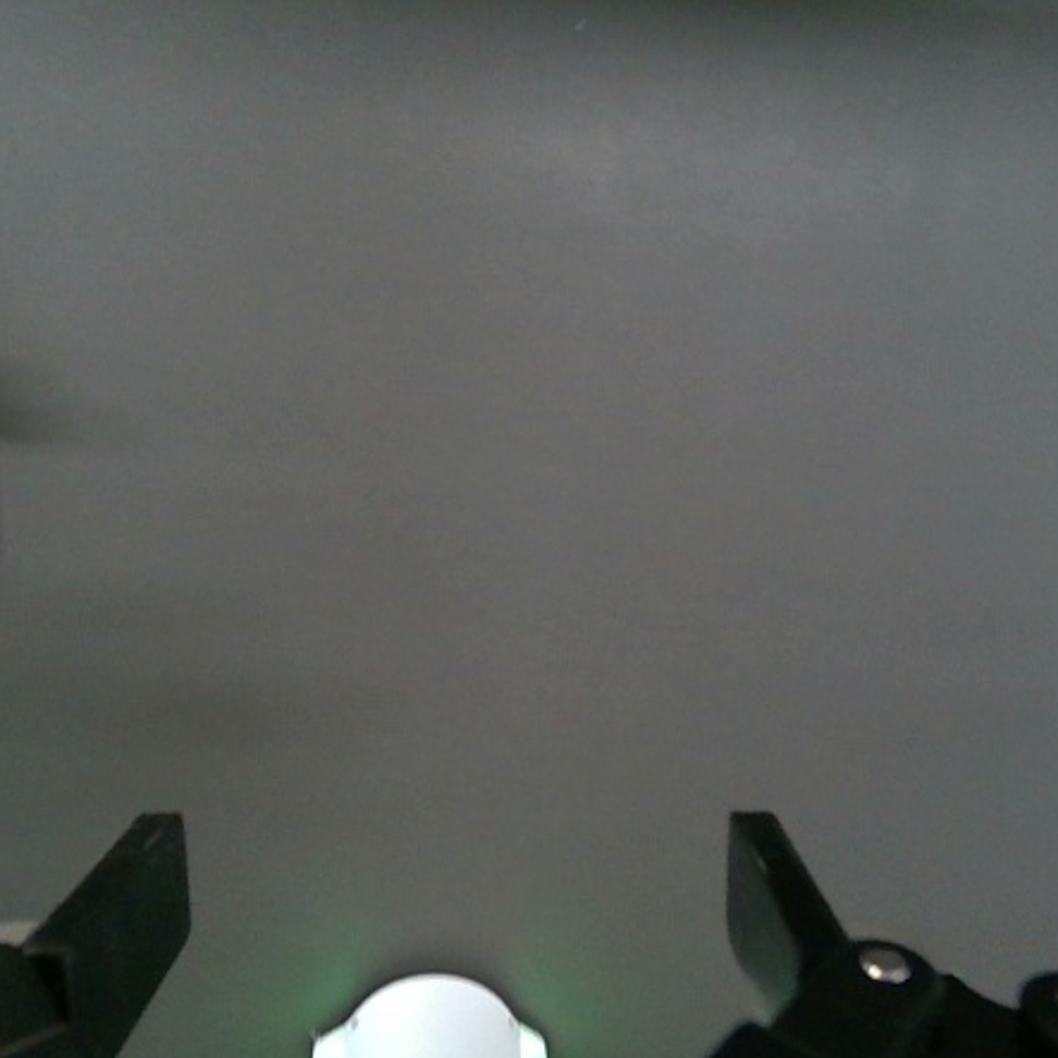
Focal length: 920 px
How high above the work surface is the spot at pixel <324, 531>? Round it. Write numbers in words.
Zero inches.
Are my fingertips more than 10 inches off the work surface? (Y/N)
Y.
